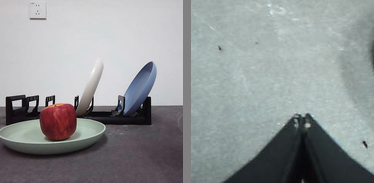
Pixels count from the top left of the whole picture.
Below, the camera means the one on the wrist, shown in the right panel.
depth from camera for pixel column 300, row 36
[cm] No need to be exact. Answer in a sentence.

The depth of pixel column 300, row 36 is 28 cm.

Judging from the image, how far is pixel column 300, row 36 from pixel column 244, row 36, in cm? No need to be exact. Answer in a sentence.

Pixel column 300, row 36 and pixel column 244, row 36 sit about 4 cm from each other.

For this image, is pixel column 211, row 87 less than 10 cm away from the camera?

no

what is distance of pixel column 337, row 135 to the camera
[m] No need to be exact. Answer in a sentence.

Pixel column 337, row 135 lies at roughly 0.22 m from the camera.

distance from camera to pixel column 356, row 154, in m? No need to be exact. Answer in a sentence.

The z-distance from the camera to pixel column 356, row 154 is 0.22 m.

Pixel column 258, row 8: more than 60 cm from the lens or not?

no

